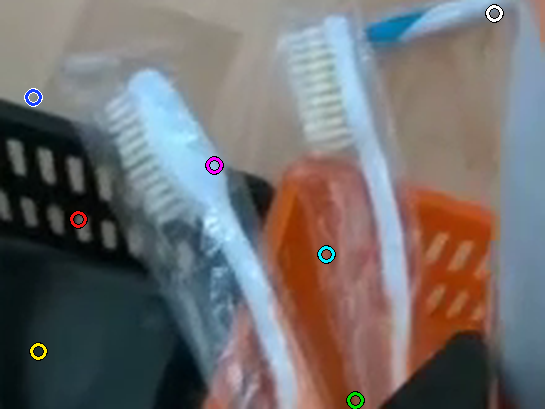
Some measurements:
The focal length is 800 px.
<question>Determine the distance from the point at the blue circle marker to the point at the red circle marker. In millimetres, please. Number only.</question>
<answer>49</answer>
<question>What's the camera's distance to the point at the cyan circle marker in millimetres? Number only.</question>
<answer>187</answer>
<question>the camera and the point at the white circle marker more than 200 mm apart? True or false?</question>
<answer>true</answer>
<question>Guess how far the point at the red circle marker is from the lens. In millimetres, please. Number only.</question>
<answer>230</answer>
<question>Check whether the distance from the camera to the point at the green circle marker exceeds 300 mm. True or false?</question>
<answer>false</answer>
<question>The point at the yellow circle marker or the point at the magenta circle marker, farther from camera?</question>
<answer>point at the yellow circle marker</answer>
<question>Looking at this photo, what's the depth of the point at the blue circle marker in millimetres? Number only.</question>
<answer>259</answer>
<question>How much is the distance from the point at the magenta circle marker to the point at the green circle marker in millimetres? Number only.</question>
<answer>60</answer>
